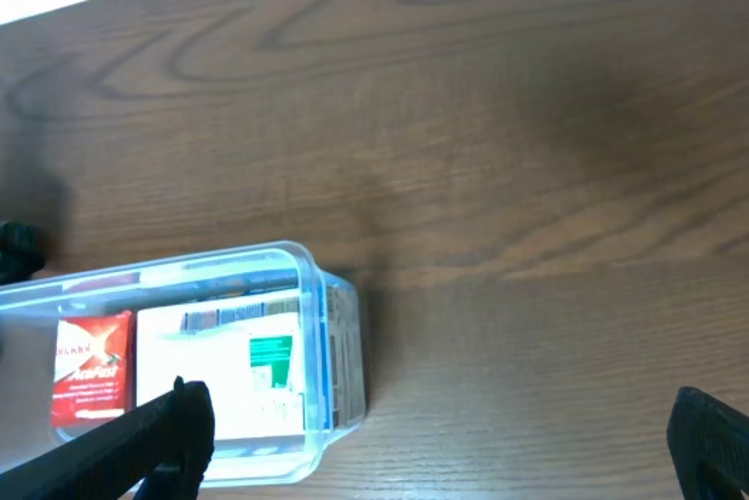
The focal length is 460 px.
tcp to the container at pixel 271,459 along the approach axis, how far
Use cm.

13.4 centimetres.

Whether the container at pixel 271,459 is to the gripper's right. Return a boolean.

False

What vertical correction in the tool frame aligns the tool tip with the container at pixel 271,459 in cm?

16.4 centimetres down.

